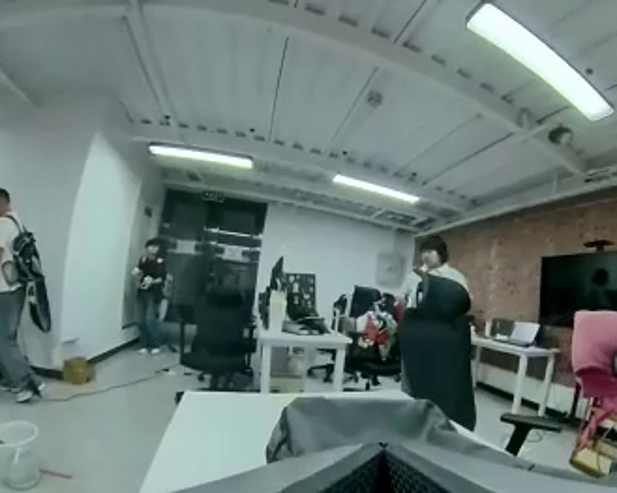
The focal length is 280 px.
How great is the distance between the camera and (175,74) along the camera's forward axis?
2.602 m

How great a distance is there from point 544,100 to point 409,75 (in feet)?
3.978

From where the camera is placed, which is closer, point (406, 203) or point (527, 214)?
point (527, 214)

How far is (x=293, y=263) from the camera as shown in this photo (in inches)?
208.07

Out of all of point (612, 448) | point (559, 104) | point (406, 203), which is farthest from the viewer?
point (406, 203)

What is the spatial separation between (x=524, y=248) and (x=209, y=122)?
420.8 cm

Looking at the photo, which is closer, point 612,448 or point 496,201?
point 612,448

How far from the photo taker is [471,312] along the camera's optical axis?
3.691m

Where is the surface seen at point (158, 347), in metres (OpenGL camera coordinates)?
(-2.285, -1.395, -3.983)

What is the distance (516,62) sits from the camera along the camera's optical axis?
1.639 metres

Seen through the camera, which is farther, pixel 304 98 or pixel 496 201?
pixel 496 201

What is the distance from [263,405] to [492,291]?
3864 mm

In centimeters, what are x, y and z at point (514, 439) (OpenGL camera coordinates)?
(78.1, -73.9, -74.2)

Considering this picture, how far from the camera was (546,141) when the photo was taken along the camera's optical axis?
2.101 m

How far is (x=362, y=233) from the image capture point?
217.28 inches

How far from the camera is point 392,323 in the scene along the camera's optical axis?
265.2 cm

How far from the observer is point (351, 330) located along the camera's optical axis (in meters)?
2.574

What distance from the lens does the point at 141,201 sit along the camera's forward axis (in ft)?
13.782

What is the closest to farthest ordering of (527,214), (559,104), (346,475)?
1. (346,475)
2. (559,104)
3. (527,214)

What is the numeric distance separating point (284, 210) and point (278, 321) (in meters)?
3.761

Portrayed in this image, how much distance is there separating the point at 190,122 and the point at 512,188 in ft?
14.145

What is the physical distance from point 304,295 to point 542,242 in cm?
297.2

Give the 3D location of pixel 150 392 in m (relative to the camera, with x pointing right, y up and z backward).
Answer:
(-1.540, -1.275, -2.379)
